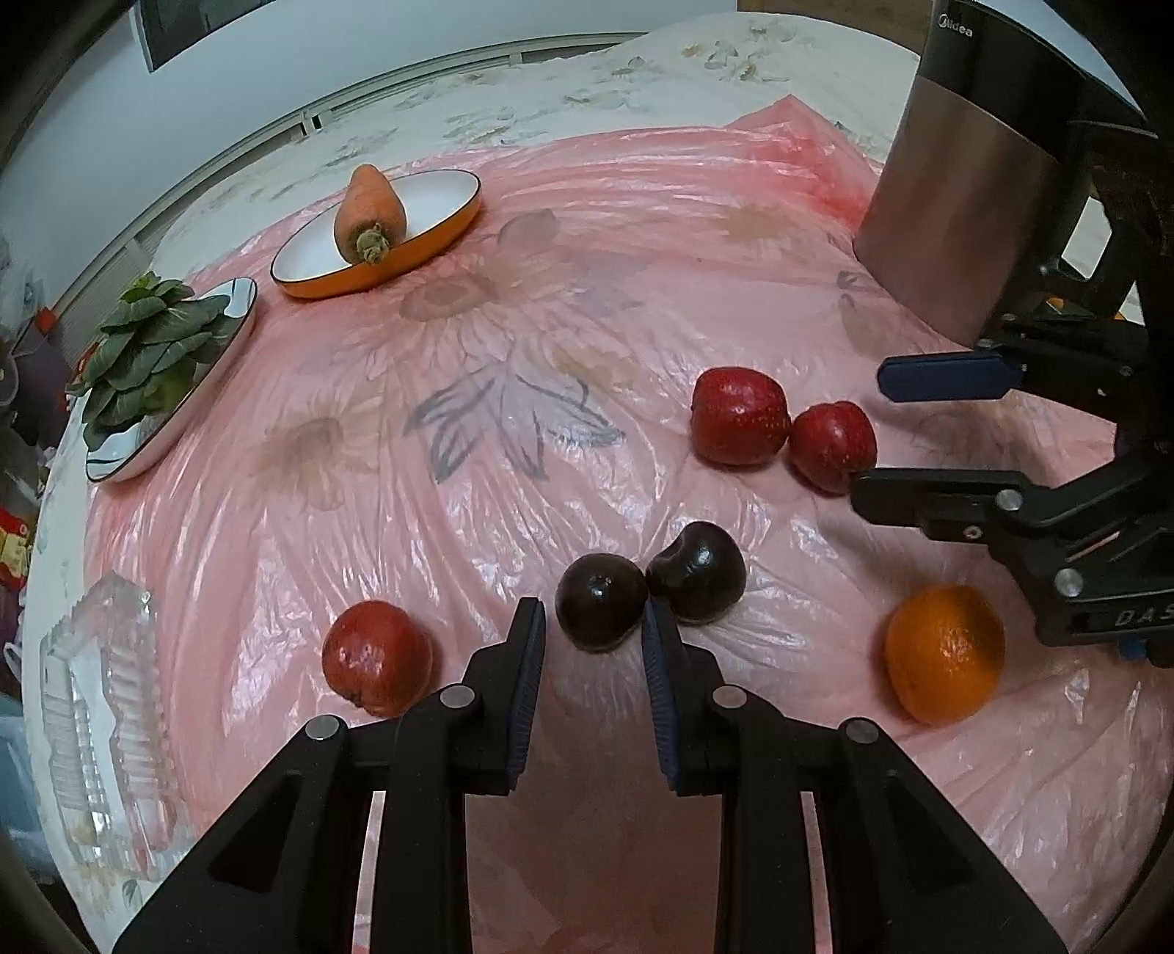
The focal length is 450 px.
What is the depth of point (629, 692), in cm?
11.7
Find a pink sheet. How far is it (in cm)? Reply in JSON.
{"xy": [513, 456], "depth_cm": 15.5}
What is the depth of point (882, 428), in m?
0.15
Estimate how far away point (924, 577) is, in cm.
12.4
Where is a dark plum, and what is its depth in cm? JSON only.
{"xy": [600, 601], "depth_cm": 11.6}
